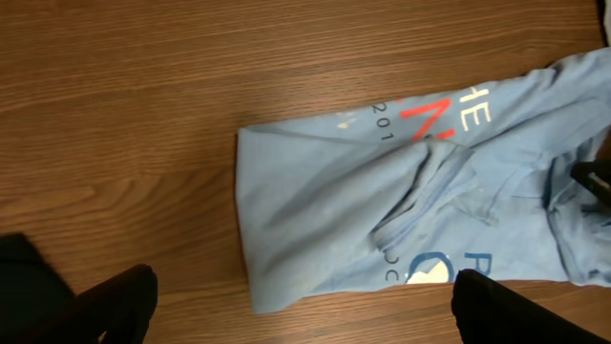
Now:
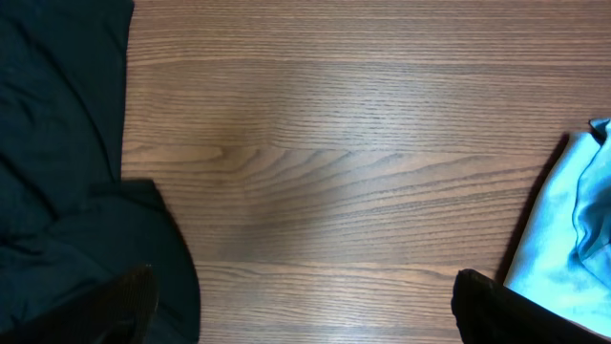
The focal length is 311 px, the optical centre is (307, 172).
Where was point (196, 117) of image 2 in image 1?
[58, 159]
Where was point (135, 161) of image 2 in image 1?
[0, 217]
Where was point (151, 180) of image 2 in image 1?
[21, 233]
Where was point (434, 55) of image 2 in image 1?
[289, 59]
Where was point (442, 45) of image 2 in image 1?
[294, 48]
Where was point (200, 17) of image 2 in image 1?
[43, 57]
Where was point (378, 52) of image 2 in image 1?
[233, 64]
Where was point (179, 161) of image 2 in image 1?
[50, 207]
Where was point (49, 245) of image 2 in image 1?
out of view
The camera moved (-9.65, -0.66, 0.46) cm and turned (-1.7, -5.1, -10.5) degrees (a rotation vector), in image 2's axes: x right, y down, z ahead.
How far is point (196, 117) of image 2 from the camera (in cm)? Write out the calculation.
In image 1: (58, 159)
Lens distortion: small
With the camera's turn undone = (58, 159) rotated by (1.7, 5.1, 10.5) degrees = (106, 111)
Disparity in x = 106 - 196 = -90 px
Pixels from centre = 106 - 307 = -201 px
Depth = (focal length · move right - pixels from centre · move ahead) / disparity = (311 · (-9.65) - (-201) · 0.46) / (-90) = (-3001.15 - (-92.46)) / (-90) = -2908.69 / (-90) = 32.3 cm
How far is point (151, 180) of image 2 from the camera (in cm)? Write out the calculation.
In image 1: (21, 233)
Lens distortion: small
With the camera's turn undone = (21, 233) rotated by (1.7, 5.1, 10.5) degrees = (64, 173)
Disparity in x = 64 - 151 = -87 px
Pixels from centre = 64 - 307 = -243 px
Depth = (focal length · move right - pixels from centre · move ahead) / disparity = (311 · (-9.65) - (-243) · 0.46) / (-87) = (-3001.15 - (-111.78)) / (-87) = -2889.37 / (-87) = 33.2 cm
